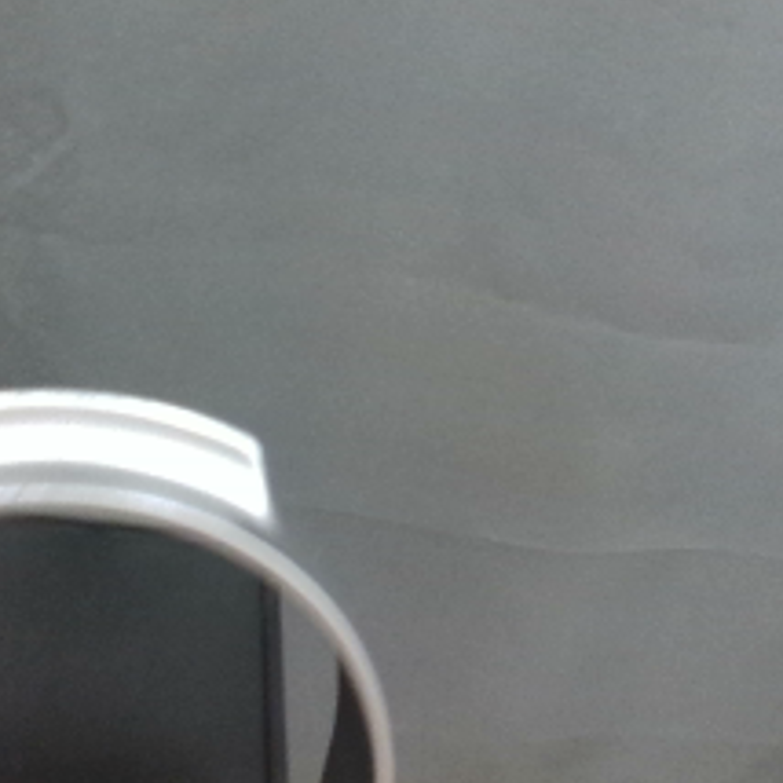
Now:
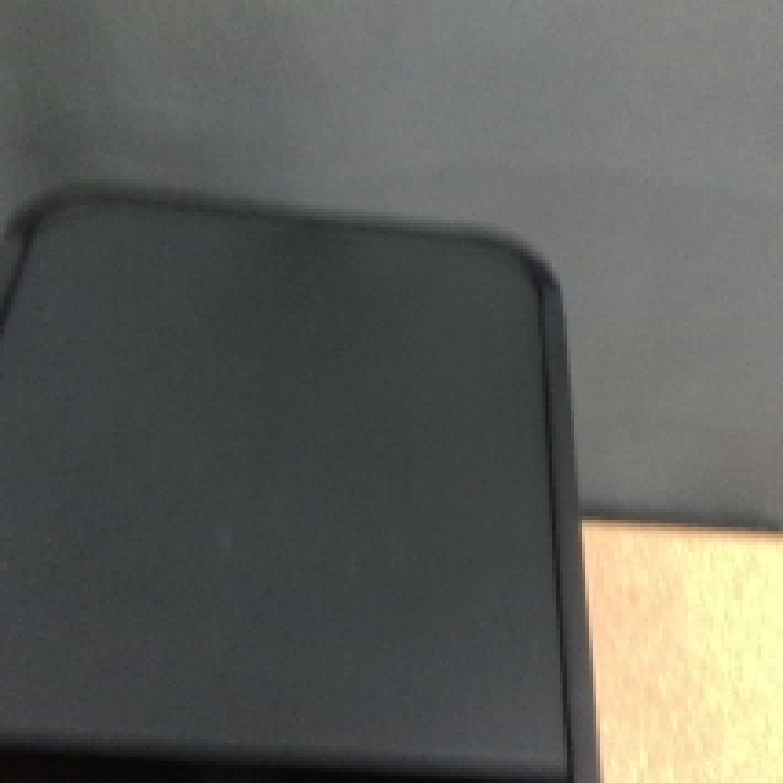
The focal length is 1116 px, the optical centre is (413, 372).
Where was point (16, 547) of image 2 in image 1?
out of view
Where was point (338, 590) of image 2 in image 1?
[100, 782]
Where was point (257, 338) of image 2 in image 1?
[46, 606]
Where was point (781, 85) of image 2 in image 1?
[456, 449]
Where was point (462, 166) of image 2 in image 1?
hidden
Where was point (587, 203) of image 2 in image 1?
[314, 538]
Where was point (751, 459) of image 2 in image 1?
[463, 772]
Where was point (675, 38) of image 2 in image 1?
[375, 412]
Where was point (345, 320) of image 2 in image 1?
[114, 594]
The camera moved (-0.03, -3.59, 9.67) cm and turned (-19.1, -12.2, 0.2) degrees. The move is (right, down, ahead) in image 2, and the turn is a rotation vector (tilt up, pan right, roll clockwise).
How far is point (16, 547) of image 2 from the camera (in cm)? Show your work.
Match in image 1: out of view, so can't triangulate
Depth: about 19.2 cm
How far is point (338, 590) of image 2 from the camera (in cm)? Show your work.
Match in image 1: (100, 782)
Lens distortion: small
Corrected for the turn = (100, 782) rotated by (19.1, 12.2, -0.2) degrees = (359, 385)
Disparity in y = 385 - 590 = -205 px
Pixels from centre = 385 - 372 = 13 px
Depth = (focal length * move down - pixels from centre * move ahead) / disparity = (1116 * (-3.59) - 13 * 9.67) / (-205) = (-4006.44 - 125.71) / (-205) = -4132.15 / (-205) = 20.2 cm
